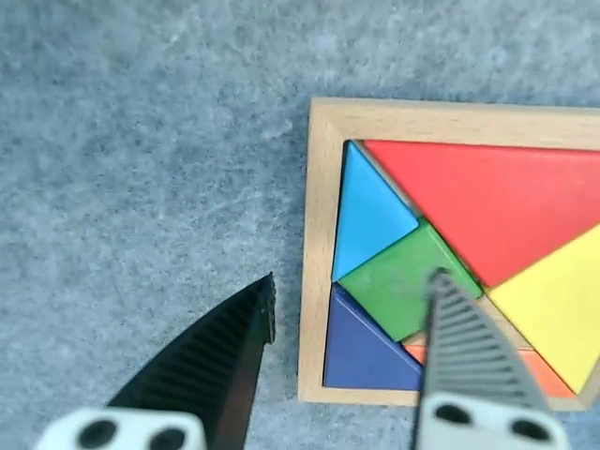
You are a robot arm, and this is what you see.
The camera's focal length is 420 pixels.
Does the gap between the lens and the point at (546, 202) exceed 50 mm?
Yes
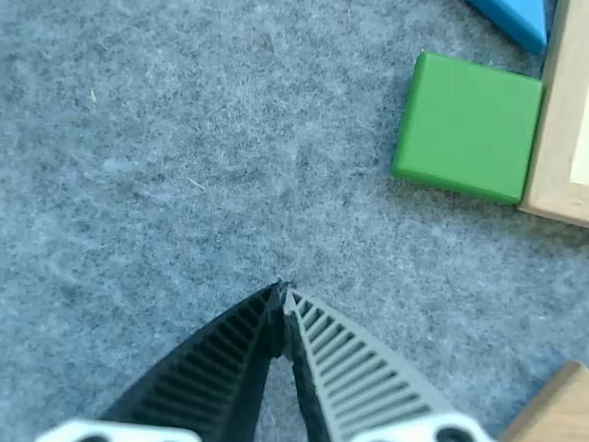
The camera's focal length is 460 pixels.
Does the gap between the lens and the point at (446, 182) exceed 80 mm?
Yes
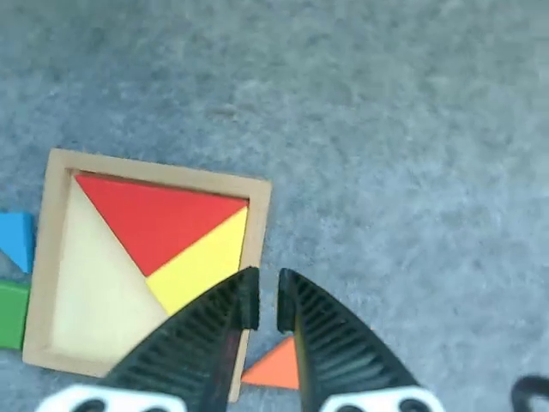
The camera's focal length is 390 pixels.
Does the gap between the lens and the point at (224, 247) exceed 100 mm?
Yes
